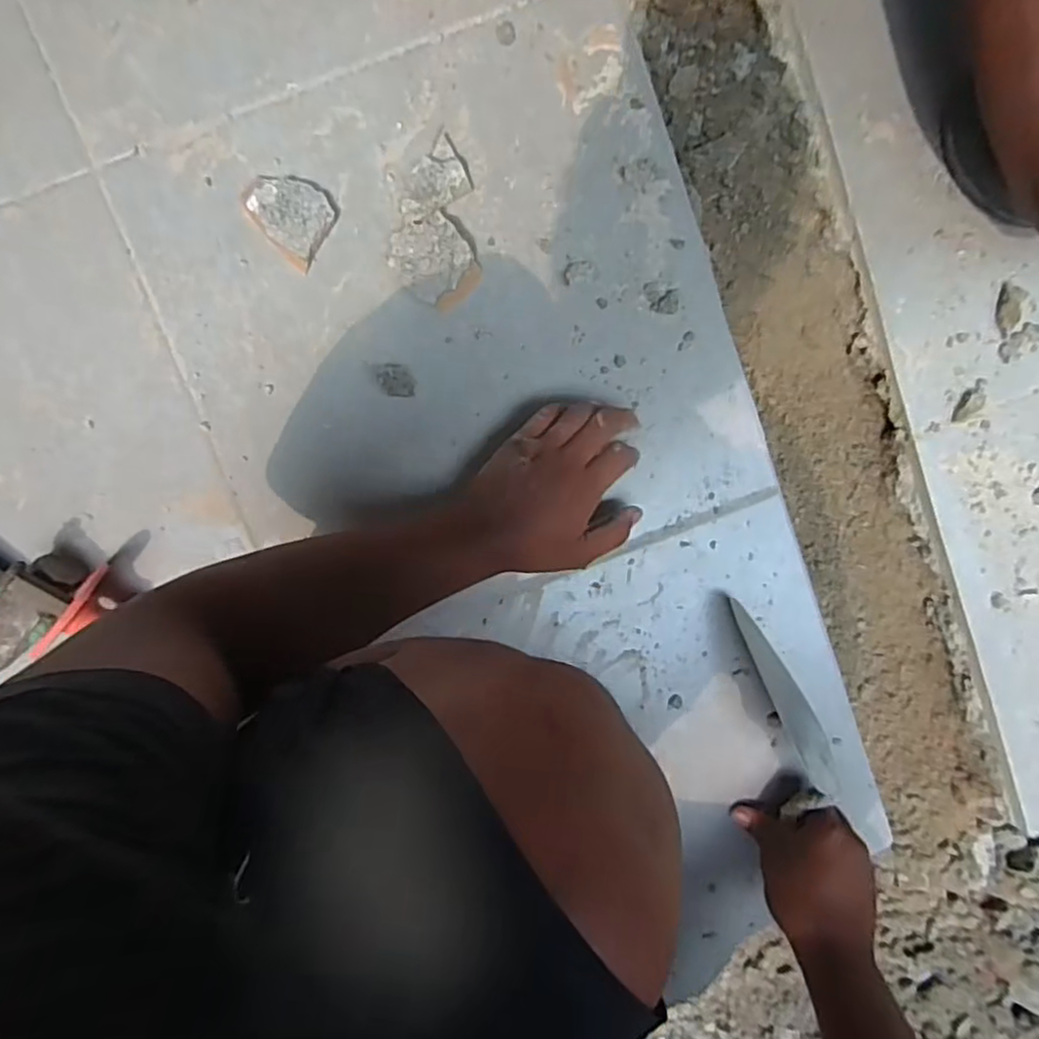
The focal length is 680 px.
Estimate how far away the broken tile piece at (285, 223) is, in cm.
49.1
